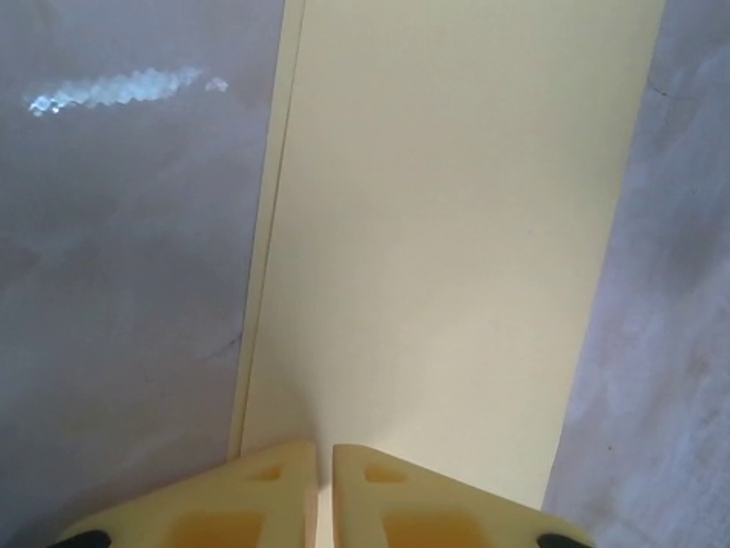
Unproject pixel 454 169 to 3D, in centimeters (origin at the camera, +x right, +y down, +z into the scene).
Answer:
(1.5, -1.7, 10.2)

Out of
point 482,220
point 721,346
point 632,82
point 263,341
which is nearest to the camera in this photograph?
point 263,341

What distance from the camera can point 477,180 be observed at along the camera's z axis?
0.350ft

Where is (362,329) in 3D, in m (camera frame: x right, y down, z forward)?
(0.000, 0.009, 0.096)

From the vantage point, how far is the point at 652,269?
172 mm

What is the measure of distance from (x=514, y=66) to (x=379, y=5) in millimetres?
34

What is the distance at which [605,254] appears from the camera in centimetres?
14.9

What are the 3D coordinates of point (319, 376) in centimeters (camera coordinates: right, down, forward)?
(-0.7, 1.5, 9.2)

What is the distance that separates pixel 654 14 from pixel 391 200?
0.087 meters

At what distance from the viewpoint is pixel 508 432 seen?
0.138 meters

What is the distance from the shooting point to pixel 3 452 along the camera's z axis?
0.062 metres

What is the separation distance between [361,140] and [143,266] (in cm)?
3.6

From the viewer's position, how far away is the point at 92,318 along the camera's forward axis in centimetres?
6.5

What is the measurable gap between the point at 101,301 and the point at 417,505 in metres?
0.043

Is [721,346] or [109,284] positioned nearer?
[109,284]

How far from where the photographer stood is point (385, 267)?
0.096m

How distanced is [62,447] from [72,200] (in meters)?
0.028

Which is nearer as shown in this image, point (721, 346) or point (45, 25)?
point (45, 25)

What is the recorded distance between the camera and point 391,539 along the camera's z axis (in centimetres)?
7.2

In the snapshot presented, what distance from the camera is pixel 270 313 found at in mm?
82

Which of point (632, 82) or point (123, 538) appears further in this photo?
point (632, 82)

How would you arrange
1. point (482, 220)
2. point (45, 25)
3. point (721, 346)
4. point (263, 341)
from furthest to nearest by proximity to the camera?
1. point (721, 346)
2. point (482, 220)
3. point (263, 341)
4. point (45, 25)

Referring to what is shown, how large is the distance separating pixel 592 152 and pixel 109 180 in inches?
4.12
